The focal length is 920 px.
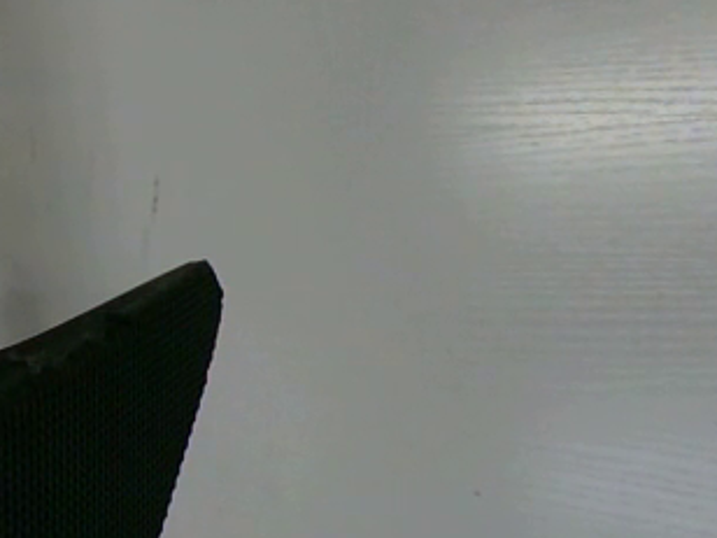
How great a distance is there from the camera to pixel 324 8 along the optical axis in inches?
16.15

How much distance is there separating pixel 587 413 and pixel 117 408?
0.266m

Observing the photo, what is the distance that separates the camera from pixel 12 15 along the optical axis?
22.05 inches

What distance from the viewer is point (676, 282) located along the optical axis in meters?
0.325

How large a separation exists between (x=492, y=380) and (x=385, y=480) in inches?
3.14

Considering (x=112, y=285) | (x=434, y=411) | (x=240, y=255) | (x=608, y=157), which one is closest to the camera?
(x=608, y=157)

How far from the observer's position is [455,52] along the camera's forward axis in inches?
14.56

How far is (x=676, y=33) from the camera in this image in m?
0.309

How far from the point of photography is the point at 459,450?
400 millimetres

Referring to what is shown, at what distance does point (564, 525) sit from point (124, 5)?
0.341m

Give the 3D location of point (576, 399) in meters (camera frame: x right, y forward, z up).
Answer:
(0.086, 0.360, -0.052)

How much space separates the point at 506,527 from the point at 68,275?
11.82 inches

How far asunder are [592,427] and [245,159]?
0.210 meters

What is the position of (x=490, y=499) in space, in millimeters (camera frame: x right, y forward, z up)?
(57, 395, -98)

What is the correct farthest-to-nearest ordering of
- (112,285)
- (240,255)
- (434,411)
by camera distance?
(112,285)
(240,255)
(434,411)

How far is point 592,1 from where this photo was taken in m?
0.327

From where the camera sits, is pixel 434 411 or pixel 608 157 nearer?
pixel 608 157

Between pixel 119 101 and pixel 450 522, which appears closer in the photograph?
pixel 450 522

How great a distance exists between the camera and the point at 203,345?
15.4 centimetres

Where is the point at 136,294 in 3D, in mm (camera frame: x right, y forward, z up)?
(-31, 140, -4)

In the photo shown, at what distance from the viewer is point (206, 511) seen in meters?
0.514

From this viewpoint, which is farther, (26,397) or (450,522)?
(450,522)

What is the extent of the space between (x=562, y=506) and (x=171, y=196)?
253 mm
